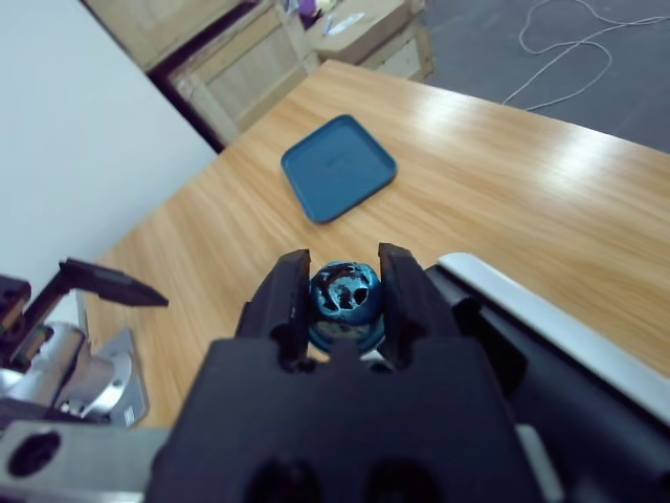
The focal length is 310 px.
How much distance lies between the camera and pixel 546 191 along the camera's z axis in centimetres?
38.3

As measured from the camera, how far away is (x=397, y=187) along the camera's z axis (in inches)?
19.06

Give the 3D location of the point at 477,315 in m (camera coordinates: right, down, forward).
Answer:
(0.055, 0.020, 0.127)

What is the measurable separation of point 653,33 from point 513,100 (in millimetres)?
734

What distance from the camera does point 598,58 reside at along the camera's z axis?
56.04 inches

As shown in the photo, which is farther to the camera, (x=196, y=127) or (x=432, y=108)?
(x=196, y=127)

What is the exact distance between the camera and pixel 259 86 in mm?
956

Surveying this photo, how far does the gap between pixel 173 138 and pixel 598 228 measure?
844 mm

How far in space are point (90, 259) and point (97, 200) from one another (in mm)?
155

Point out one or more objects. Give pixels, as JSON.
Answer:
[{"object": "blue foil capsule", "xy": [345, 297]}]

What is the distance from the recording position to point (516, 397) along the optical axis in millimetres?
107

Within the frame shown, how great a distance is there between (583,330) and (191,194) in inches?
30.54

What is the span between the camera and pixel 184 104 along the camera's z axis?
2.880 ft

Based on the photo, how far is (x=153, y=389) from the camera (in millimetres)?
471

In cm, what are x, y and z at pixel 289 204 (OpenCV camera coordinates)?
(-9.8, -11.1, 56.5)

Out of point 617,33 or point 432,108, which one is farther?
point 617,33

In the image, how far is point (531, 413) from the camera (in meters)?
0.103

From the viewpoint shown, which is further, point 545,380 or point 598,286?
point 598,286
